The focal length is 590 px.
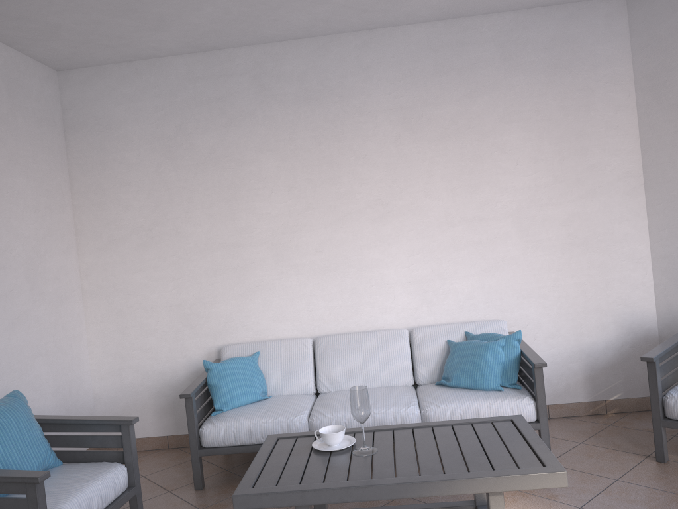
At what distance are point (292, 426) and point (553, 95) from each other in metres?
2.86

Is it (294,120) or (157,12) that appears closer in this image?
(157,12)

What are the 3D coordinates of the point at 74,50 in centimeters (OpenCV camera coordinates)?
(-181, -140, 403)

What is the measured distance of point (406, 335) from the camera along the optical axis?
406cm

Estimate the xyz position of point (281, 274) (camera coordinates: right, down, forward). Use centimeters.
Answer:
(-42, 14, 431)

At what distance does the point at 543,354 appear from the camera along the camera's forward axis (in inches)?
165

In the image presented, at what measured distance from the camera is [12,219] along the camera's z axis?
3685 millimetres

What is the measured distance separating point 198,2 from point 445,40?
1.73 metres

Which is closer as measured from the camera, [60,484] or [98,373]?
[60,484]

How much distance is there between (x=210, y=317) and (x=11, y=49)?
2229mm

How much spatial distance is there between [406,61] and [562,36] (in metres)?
1.10

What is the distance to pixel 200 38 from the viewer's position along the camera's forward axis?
159 inches

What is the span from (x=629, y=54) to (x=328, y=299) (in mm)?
2719

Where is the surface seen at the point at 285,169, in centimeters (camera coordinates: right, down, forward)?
(-39, -62, 429)

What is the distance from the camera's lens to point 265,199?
14.1 ft

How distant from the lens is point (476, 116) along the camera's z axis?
13.7ft

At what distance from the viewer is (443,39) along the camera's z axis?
4.18 meters

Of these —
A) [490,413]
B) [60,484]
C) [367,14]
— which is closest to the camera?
[60,484]

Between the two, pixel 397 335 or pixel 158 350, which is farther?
pixel 158 350

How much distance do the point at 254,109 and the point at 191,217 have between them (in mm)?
921

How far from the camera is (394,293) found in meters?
4.25

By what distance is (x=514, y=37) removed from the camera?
4142 mm

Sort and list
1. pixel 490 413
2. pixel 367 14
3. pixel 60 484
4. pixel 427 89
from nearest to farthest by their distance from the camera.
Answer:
pixel 60 484 → pixel 490 413 → pixel 367 14 → pixel 427 89
